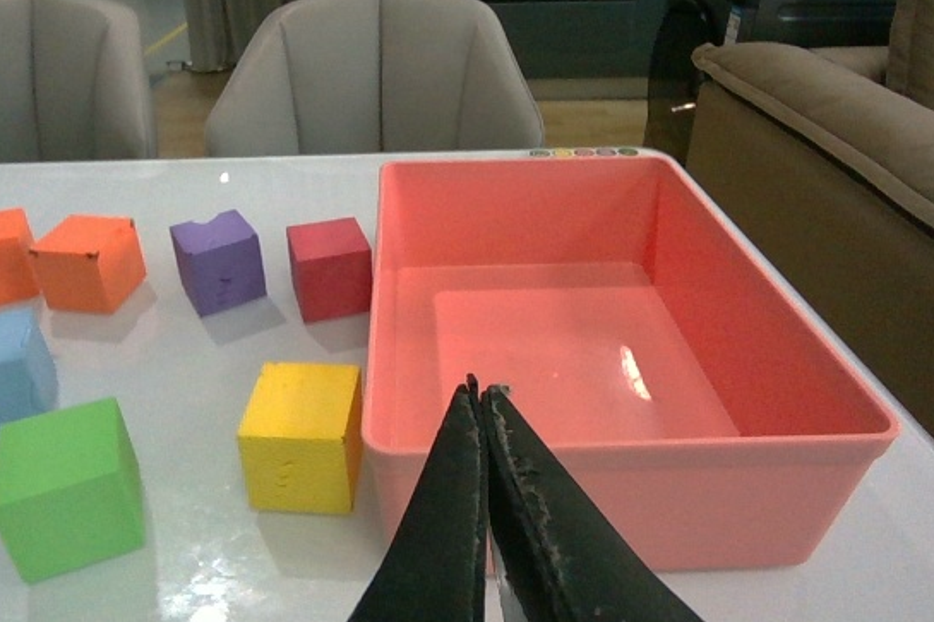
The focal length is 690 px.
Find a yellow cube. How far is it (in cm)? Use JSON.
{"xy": [299, 436], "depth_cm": 36.5}
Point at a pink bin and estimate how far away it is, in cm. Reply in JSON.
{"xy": [588, 285], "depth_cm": 59.2}
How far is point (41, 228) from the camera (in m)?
0.71
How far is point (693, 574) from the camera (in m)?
0.36
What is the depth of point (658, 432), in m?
0.45
